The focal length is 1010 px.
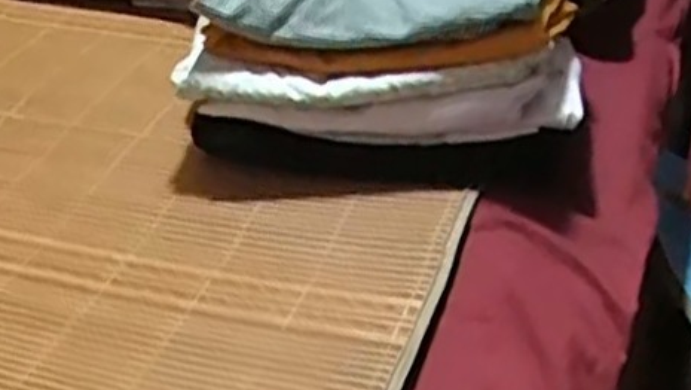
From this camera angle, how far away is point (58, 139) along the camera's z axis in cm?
85.2

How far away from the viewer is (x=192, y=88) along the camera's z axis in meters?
0.772

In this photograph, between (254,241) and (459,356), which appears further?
(254,241)

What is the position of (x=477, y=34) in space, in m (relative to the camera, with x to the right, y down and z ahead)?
(0.094, -0.113, 0.711)

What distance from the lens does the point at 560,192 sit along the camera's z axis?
720mm

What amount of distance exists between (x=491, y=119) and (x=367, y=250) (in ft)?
0.440

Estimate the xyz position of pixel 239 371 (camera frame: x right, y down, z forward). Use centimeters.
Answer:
(-6.4, 10.7, 62.6)

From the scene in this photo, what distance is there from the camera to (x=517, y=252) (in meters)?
0.681

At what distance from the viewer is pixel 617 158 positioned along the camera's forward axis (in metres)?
0.769

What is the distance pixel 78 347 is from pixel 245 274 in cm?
11.8

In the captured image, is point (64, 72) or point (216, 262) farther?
point (64, 72)

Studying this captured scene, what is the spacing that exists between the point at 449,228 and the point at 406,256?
1.48 inches

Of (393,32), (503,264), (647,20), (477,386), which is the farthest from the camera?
(647,20)

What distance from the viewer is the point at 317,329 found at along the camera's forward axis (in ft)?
2.109

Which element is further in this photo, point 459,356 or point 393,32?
point 393,32

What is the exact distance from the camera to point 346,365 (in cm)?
61.3

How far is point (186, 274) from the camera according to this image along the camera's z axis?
2.294ft

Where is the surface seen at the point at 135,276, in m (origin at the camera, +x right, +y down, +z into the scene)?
(-0.145, 0.056, 0.705)

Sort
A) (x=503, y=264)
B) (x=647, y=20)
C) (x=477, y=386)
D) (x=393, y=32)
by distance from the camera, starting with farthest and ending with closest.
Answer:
1. (x=647, y=20)
2. (x=393, y=32)
3. (x=503, y=264)
4. (x=477, y=386)

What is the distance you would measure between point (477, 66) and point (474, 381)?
231mm

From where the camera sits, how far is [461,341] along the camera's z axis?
24.71 inches

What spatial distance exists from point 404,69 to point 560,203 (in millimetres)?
147

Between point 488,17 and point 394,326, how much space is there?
23.0 centimetres
